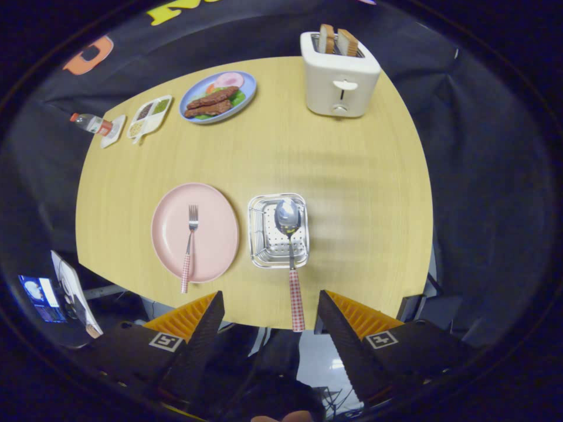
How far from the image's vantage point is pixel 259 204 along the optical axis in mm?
276

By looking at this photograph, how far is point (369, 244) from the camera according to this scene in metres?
0.30

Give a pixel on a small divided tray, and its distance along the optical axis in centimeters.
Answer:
(150, 117), 38.3 centimeters

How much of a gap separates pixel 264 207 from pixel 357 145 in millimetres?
223

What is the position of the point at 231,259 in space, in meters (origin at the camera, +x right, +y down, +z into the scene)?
(-0.086, 0.096, 0.311)

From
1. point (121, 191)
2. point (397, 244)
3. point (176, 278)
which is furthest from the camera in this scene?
point (121, 191)

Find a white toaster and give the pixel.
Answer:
(339, 76)

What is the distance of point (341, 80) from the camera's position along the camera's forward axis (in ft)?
0.70

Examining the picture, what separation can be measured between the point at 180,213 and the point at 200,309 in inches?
11.74

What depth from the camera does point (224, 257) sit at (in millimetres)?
324

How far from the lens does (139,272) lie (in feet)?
1.17

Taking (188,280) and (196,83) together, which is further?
(196,83)

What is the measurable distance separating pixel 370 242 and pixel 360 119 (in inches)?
11.18

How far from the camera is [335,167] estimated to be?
1.070 feet

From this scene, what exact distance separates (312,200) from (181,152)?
31.6 centimetres

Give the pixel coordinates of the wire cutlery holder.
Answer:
(275, 235)

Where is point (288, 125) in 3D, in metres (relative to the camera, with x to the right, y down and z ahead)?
(0.016, -0.199, 0.345)

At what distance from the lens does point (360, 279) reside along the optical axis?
301 millimetres

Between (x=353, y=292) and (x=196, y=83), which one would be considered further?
(x=196, y=83)

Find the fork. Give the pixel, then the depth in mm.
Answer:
(189, 246), 334 mm

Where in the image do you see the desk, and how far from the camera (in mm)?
(305, 158), 334 mm

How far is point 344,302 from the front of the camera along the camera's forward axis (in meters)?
0.12

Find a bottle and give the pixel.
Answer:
(92, 123)
